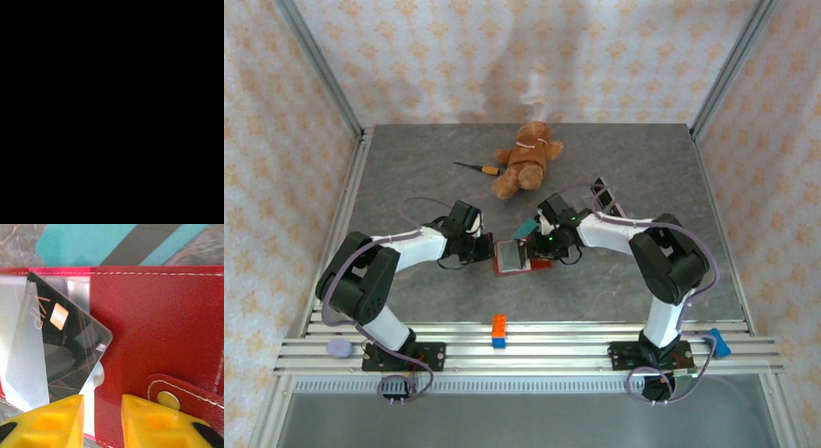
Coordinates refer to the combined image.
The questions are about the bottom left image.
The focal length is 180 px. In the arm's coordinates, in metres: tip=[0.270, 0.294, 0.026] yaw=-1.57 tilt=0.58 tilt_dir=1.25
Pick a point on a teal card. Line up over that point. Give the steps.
Teal card: at (88, 243)
Spot straight below the gripper: (104, 403)
Error right in the picture: about -0.012 m
Error up in the picture: about 0.077 m
Picture right, in the arm's axes = (cos(yaw), sin(yaw)) = (cos(-1.57), sin(-1.57)) = (0.001, -1.000)
Picture up, in the arm's axes = (-sin(yaw), cos(yaw)) = (1.000, 0.001)
Move = error right * picture right + error up * picture up = -0.012 * (0.001, -1.000) + 0.077 * (1.000, 0.001) = (0.077, 0.012) m
New position = tip + move = (0.270, 0.294) + (0.077, 0.012) = (0.347, 0.306) m
Length of the move = sqrt(0.077^2 + 0.012^2) = 0.078 m
Lined up already (within 0.02 m)? 0.078 >= 0.02, so no
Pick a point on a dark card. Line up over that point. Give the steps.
Dark card: at (65, 350)
Spot straight below the gripper: (104, 403)
Error right in the picture: about -0.018 m
Error up in the picture: about 0.027 m
Picture right, in the arm's axes = (cos(yaw), sin(yaw)) = (cos(-1.57), sin(-1.57)) = (0.001, -1.000)
Picture up, in the arm's axes = (-sin(yaw), cos(yaw)) = (1.000, 0.001)
Move = error right * picture right + error up * picture up = -0.018 * (0.001, -1.000) + 0.027 * (1.000, 0.001) = (0.027, 0.018) m
New position = tip + move = (0.270, 0.294) + (0.027, 0.018) = (0.297, 0.312) m
Length of the move = sqrt(0.027^2 + 0.018^2) = 0.032 m
Lined up already (within 0.02 m)? 0.032 >= 0.02, so no
